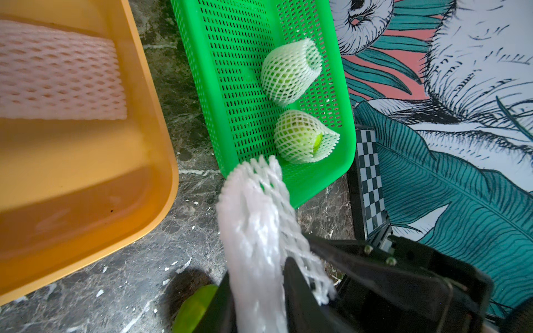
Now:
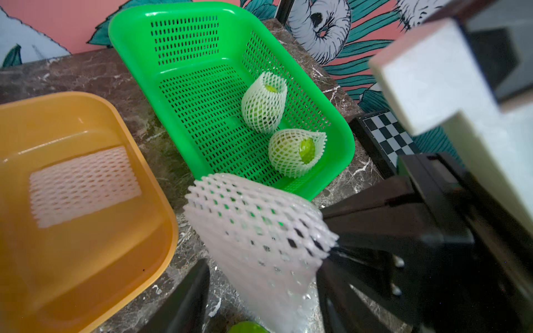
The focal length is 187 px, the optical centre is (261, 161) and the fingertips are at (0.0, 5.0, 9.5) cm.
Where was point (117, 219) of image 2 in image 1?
[85, 139]
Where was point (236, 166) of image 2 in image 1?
[239, 127]
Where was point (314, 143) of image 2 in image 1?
[324, 140]
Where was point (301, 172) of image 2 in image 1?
[303, 162]
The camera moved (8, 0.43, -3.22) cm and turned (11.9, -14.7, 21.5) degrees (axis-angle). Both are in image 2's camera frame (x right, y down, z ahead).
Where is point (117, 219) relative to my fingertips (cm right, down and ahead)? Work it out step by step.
In image 1: (85, 139)
Lens distortion: small
Without the rotation = (85, 139) rotated by (-11.9, 14.7, -21.5) degrees = (165, 226)
Shift in x = 165 - 117 = 48 px
Pixels from centre = 165 - 261 = -96 px
Depth = (focal length * move right - pixels from centre * move ahead) / shift = (187 * 8 - (-96) * (-3.22)) / 48 = (1496 - 309.12) / 48 = 1186.88 / 48 = 24.7 cm
Right of the camera ~ -19.0 cm
Down from the camera ~ 7.2 cm
Offset = (right, down, depth) - fingertips = (-19.0, 7.2, 24.7) - (0.0, 5.0, 9.5) = (-19.0, 2.2, 15.2) cm
Between the fingers? no
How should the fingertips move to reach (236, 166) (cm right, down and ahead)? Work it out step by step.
In image 1: (239, 127)
Lens distortion: small
Without the rotation = (239, 127) rotated by (-11.9, 14.7, -21.5) degrees = (283, 167)
Shift in x = 283 - 236 = 47 px
Pixels from centre = 283 - 261 = 22 px
Depth = (focal length * move right - pixels from centre * move ahead) / shift = (187 * 8 - 22 * (-3.22)) / 47 = (1496 - (-70.84)) / 47 = 1566.84 / 47 = 33.3 cm
Right of the camera = (x - centre x) * depth / focal length = (236 - 261) * 33.3 / 187 = -4.5 cm
Down from the camera = (y - centre y) * depth / focal length = (166 - 161) * 33.3 / 187 = 0.9 cm
Offset = (right, down, depth) - fingertips = (-4.5, 0.9, 33.3) - (0.0, 5.0, 9.5) = (-4.5, -4.1, 23.8) cm
Between the fingers? no
